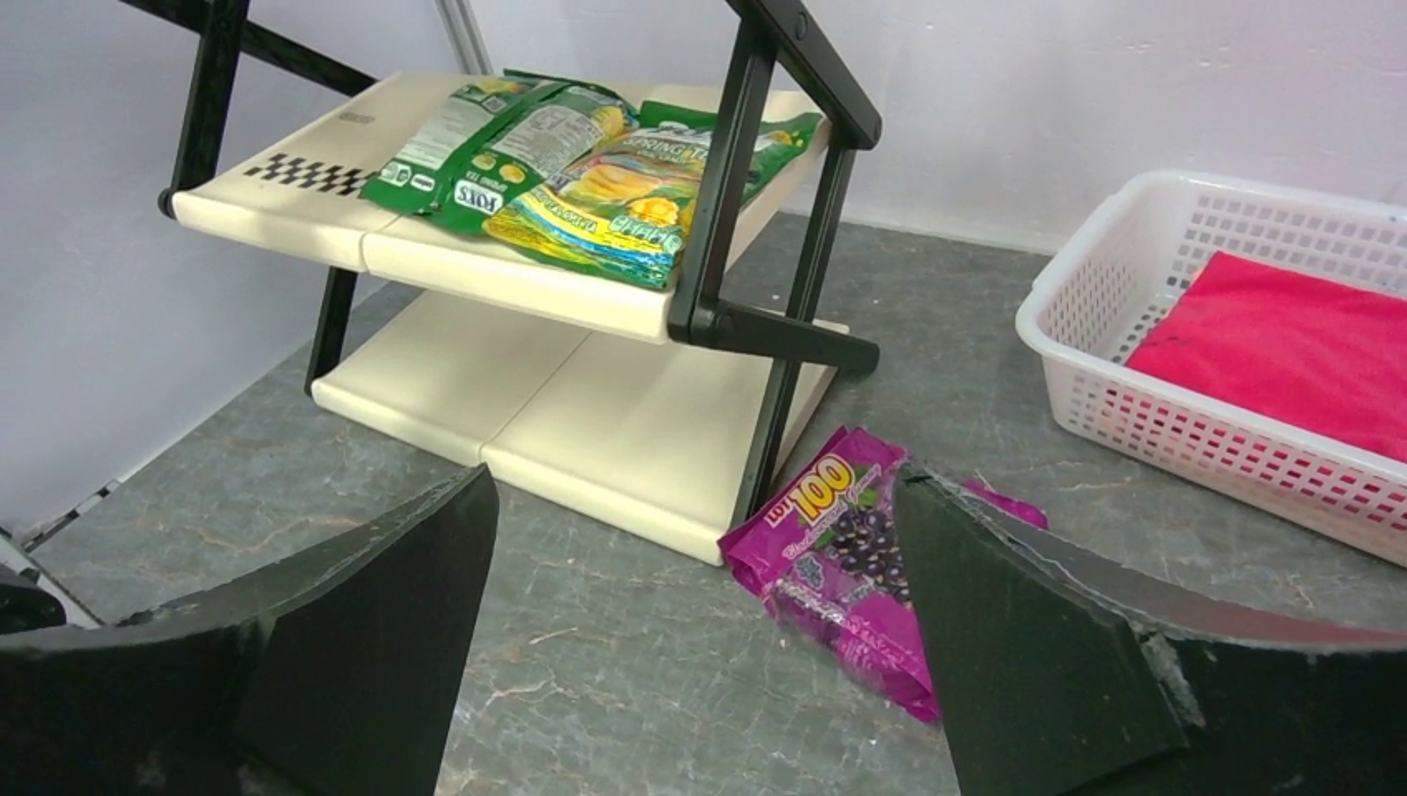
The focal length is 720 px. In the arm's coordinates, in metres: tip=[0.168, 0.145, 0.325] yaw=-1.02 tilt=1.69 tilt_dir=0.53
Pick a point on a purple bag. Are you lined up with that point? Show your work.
Purple bag: pixel (813, 556)
Spot straight below the gripper: below the picture
Gap right in the picture ≈ 0.028 m
Gap up in the picture ≈ 0.158 m
Picture right, in the arm's axes = (cos(yaw), sin(yaw)) = (cos(-1.02), sin(-1.02)) = (0.523, -0.852)
Picture up, in the arm's axes = (-sin(yaw), cos(yaw)) = (0.852, 0.523)
Move = gap right × picture right + gap up × picture up = 0.028 × (0.523, -0.852) + 0.158 × (0.852, 0.523) = (0.149, 0.059) m
Target = tip + move = (0.168, 0.145) + (0.149, 0.059) = (0.317, 0.204) m
Distance to move = √(0.149² + 0.059²) = 0.160 m
Lined up (within 0.02 m)? 0.160 ≥ 0.02, so no
